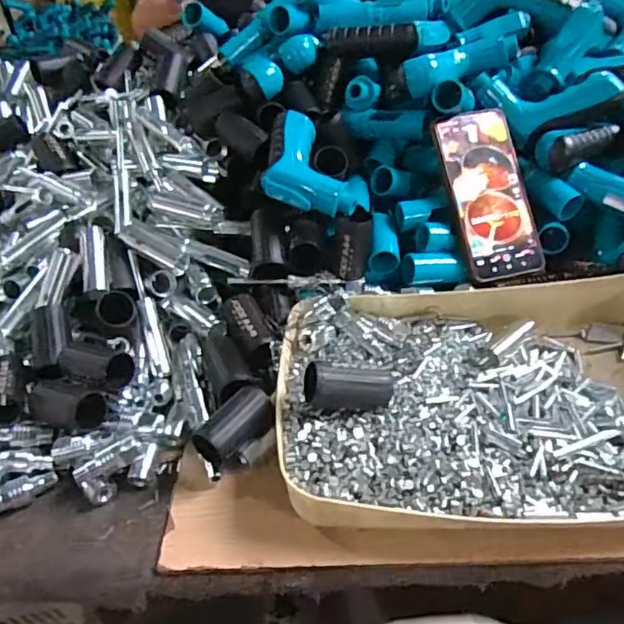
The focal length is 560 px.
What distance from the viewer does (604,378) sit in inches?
18.57

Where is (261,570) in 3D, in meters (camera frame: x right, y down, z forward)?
(-0.035, 0.180, 0.389)

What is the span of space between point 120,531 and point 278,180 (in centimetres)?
32.0

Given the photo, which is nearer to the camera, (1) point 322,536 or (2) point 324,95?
(1) point 322,536

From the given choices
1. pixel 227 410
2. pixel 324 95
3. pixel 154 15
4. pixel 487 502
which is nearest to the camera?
pixel 487 502

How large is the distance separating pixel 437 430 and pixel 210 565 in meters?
0.189

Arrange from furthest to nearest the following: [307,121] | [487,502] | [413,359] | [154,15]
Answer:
[154,15] > [307,121] > [413,359] > [487,502]

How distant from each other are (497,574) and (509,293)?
0.250m

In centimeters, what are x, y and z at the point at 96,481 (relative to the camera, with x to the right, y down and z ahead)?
(-16.7, 13.2, 43.3)

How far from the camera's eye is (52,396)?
0.455 meters

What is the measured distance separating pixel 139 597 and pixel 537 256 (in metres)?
0.448

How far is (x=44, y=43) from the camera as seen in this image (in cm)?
215.8

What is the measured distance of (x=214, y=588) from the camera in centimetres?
39.5

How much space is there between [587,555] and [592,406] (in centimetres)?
11.2

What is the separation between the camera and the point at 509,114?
0.570 metres

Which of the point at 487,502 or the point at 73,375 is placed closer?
the point at 487,502

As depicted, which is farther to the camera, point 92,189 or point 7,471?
point 92,189

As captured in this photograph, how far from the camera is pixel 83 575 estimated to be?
40.6 centimetres

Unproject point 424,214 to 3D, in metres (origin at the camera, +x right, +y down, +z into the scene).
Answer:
(0.109, -0.094, 0.538)

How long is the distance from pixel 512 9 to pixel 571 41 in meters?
0.085

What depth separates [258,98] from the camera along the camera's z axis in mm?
580

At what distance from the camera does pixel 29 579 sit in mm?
414

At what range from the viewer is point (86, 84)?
695 millimetres
